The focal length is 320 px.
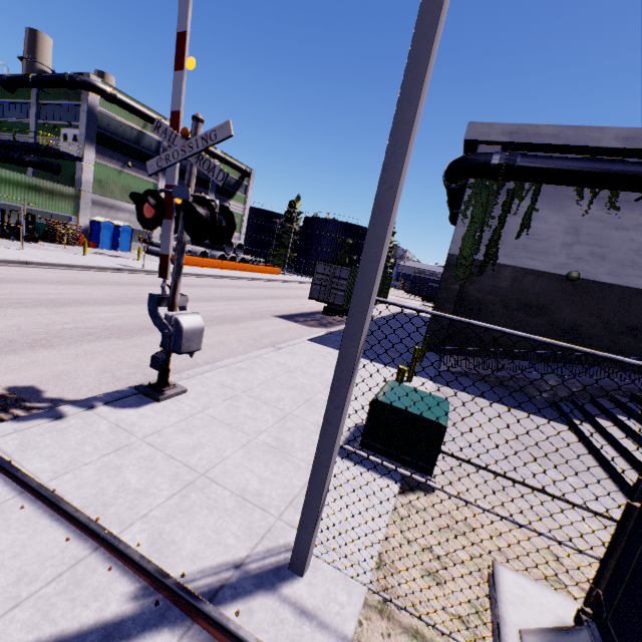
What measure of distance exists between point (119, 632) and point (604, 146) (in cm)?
1874

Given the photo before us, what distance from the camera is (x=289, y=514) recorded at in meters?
4.13

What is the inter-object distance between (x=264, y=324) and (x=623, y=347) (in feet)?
51.6

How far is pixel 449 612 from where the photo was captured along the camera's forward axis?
3.47 metres

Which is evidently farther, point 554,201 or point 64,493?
point 554,201

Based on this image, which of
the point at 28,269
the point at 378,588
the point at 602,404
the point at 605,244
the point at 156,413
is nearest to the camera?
the point at 378,588

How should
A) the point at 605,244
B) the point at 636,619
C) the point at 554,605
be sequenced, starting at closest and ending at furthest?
the point at 636,619 < the point at 554,605 < the point at 605,244

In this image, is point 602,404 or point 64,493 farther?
point 602,404

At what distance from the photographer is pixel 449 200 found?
62.7ft

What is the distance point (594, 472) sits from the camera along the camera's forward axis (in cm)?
719

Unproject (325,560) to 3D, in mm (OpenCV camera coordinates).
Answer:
(50, 2658, 3566)

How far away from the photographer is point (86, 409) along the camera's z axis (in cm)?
536

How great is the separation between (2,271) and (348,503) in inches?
734

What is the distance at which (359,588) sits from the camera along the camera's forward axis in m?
3.37

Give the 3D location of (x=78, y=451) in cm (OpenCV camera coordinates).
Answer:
(-332, 180, 440)

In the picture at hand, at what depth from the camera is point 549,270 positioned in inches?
570

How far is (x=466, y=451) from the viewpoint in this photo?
6.91 meters

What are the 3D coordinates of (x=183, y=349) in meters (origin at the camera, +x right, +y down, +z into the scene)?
(-2.53, 0.52, 5.88)

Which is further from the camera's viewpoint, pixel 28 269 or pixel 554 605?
pixel 28 269

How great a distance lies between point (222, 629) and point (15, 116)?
5022 centimetres

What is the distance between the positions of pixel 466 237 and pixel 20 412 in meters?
16.3

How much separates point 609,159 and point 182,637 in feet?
58.8

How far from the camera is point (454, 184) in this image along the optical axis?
15930 millimetres
